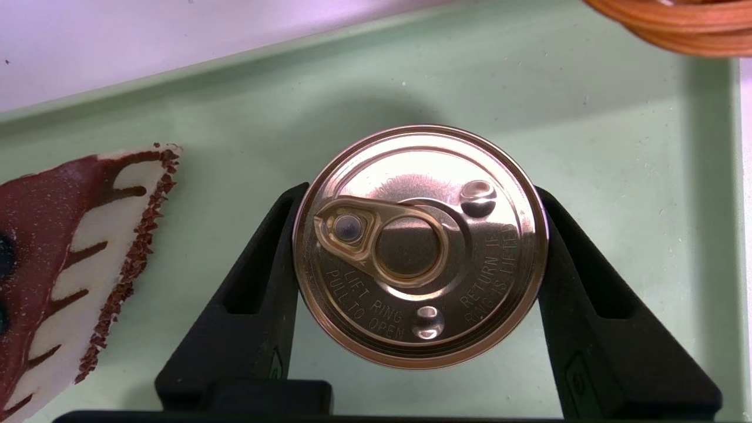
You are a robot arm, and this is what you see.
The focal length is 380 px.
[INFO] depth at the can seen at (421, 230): 9.4 cm
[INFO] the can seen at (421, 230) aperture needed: 6.5 cm
